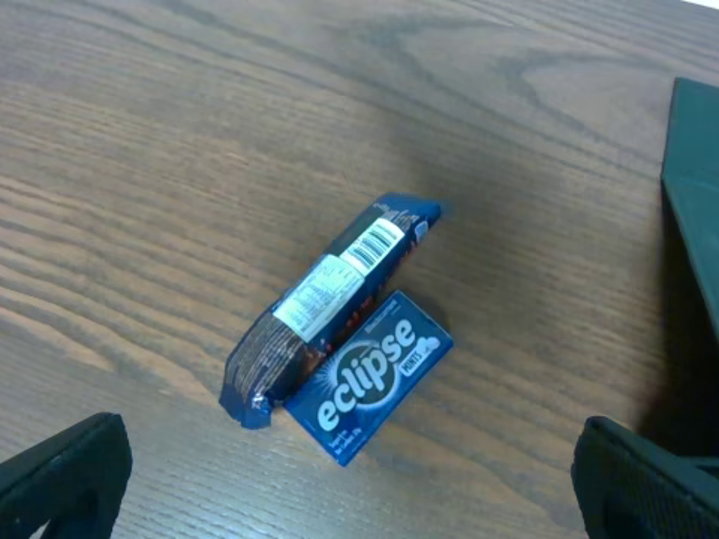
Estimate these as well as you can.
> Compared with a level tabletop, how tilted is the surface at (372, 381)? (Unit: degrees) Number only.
2
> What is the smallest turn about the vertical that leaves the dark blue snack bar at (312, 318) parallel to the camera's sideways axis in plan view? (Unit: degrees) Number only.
49
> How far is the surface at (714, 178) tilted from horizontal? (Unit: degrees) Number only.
3
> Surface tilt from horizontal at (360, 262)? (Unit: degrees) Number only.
3
